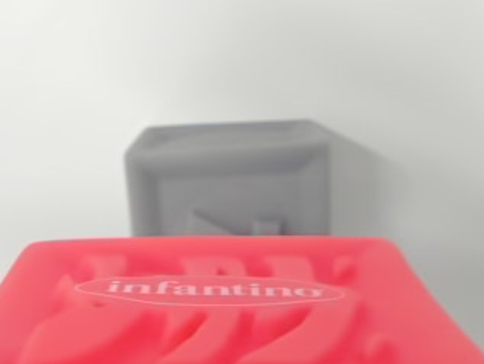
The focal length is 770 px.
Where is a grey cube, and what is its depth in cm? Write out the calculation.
Location: (252, 178)
Edges: (127, 177), (329, 177)
Span in pixels = 329 − 127 = 202 px
True span ≈ 5.3 cm
Depth = focal length × true span / span in pixels = 770 × 5.3 / 202 = 20.2 cm
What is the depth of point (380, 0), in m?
0.239
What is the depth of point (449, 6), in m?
0.239
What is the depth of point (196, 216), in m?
0.206
